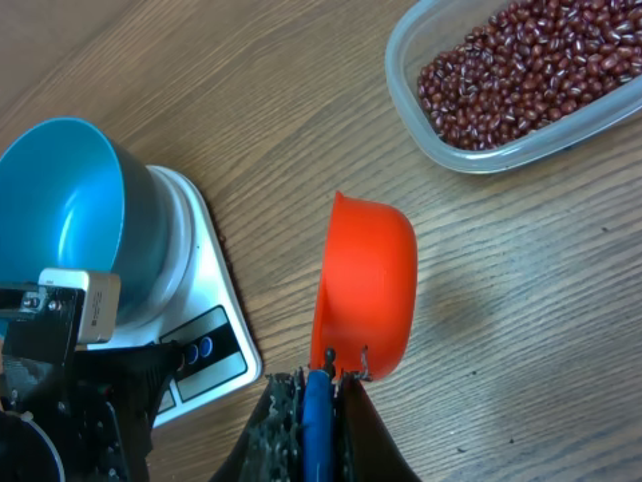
Does the spot at (x=462, y=295) lie beyond 20 centimeters of the camera? Yes or no?
yes
What's the distance from my viewpoint to the spot at (x=515, y=386)? Answer in cm.
26.5 centimeters
What is the depth value of the spot at (x=357, y=426)? Answer in cm.
6.9 centimeters
Does the spot at (x=289, y=354) appear closer to the camera than the spot at (x=486, y=125) in this picture? Yes or no?
no
Does the spot at (x=183, y=158) or the spot at (x=593, y=418) sit farther from the camera?
the spot at (x=183, y=158)
How far do you reckon the spot at (x=357, y=426) is from the spot at (x=462, y=295)? Answer in cm.
23.7 centimeters
